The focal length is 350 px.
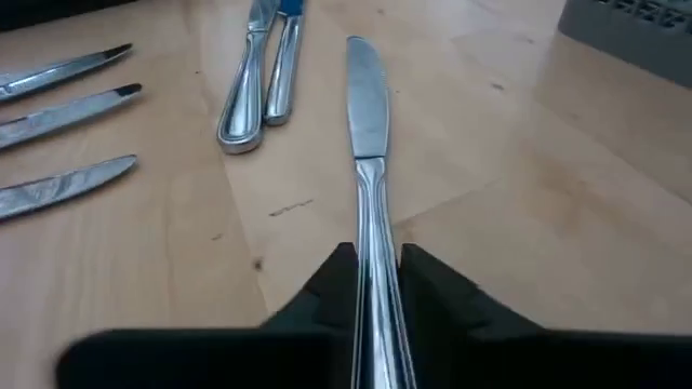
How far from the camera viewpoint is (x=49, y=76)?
204 millimetres

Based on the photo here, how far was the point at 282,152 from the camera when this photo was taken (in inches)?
6.30

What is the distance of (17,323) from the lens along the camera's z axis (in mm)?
120

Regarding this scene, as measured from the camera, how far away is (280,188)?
0.146m

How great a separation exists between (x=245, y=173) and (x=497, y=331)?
0.122m

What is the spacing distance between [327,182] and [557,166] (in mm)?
97

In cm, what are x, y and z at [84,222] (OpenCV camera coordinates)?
(-10.8, 1.1, 14.2)

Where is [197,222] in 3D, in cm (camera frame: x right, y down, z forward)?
(-5.9, 1.0, 13.7)

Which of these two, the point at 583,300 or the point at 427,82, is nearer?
the point at 583,300

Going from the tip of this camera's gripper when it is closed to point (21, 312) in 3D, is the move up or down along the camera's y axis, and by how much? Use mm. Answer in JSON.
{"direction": "down", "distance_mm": 23}

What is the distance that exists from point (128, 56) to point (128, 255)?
16.3cm

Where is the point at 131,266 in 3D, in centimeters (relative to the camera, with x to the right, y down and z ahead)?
(-8.0, 2.6, 12.8)

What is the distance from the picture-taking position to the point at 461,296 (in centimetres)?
7.0

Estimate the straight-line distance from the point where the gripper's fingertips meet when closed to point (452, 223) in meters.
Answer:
0.036

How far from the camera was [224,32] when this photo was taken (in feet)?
0.778

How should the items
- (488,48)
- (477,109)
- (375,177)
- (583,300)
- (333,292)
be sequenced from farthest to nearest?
(488,48) → (477,109) → (375,177) → (583,300) → (333,292)

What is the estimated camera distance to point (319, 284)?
0.075 m

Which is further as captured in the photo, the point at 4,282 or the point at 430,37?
the point at 430,37

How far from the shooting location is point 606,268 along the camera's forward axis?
0.117m

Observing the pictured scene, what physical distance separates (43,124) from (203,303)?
0.462 feet

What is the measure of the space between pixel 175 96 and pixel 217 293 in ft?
0.425

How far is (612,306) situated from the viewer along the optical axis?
0.109 meters

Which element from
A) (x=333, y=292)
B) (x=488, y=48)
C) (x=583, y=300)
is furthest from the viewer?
(x=488, y=48)

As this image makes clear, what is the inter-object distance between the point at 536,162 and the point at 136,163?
179 mm

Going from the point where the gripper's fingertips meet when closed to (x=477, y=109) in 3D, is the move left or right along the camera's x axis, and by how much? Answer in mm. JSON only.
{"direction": "right", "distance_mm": 53}

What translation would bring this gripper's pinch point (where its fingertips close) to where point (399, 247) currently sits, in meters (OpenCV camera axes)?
(0.008, 0.000, 0.015)

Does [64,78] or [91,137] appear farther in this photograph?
[64,78]
